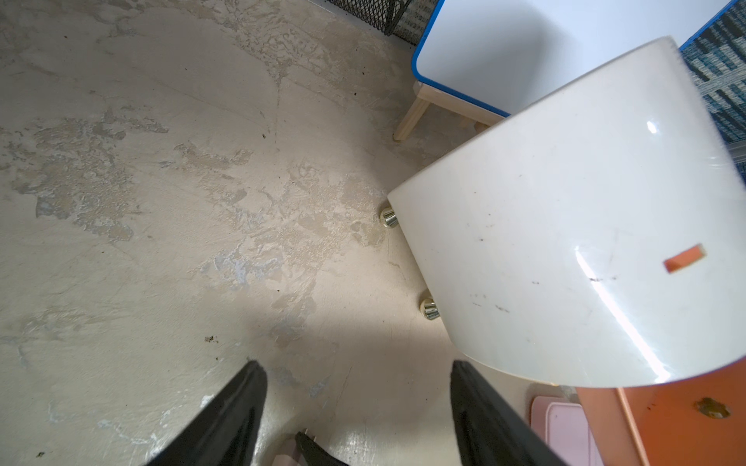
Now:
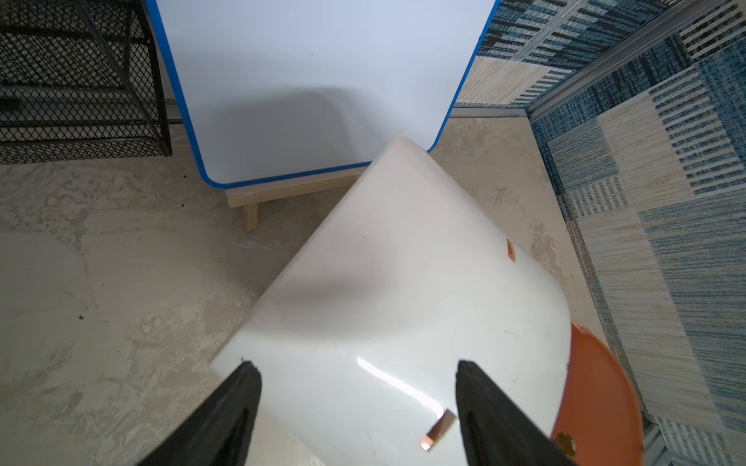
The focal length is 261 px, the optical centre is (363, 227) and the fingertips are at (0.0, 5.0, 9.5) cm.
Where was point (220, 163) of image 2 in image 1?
[429, 61]
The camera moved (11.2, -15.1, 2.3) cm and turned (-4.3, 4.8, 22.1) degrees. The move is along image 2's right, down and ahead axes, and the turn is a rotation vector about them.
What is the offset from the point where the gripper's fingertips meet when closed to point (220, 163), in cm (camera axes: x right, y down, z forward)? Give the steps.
Match in image 1: (429, 61)
Lens distortion: small
With the camera's turn undone = (429, 61) rotated by (4.3, -4.8, -22.1) degrees = (336, 24)
Shift in y = 24 - 163 = -139 px
Pixels from centre = 24 - 227 = -203 px
Depth = (focal length * move down - pixels from centre * move ahead) / shift = (261 * (-15.1) - (-203) * 2.3) / (-139) = (-3941.1 - (-466.9)) / (-139) = -3474.2 / (-139) = 25.0 cm
Right of the camera ≈ -13.7 cm
Down from the camera ≈ -5.7 cm
From the fingertips = (right, down, depth) - fingertips = (-13.7, -5.7, 25.0) - (0.0, 5.0, 9.5) = (-13.7, -10.7, 15.5) cm
Between the fingers? no
